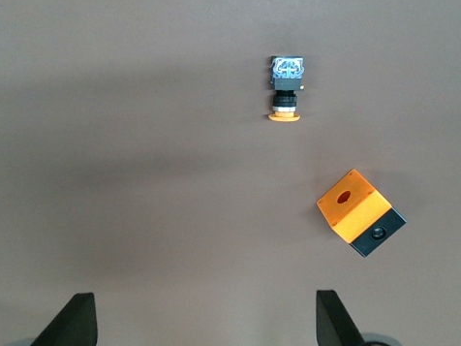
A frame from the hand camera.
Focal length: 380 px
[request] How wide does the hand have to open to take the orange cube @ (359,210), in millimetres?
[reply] Around 94 millimetres, I'd say.
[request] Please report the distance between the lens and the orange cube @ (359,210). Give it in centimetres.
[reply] 45.2 centimetres.
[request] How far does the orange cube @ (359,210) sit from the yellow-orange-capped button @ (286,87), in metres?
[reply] About 0.172 metres apart.
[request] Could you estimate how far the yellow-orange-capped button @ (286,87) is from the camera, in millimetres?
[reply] Around 443 millimetres.
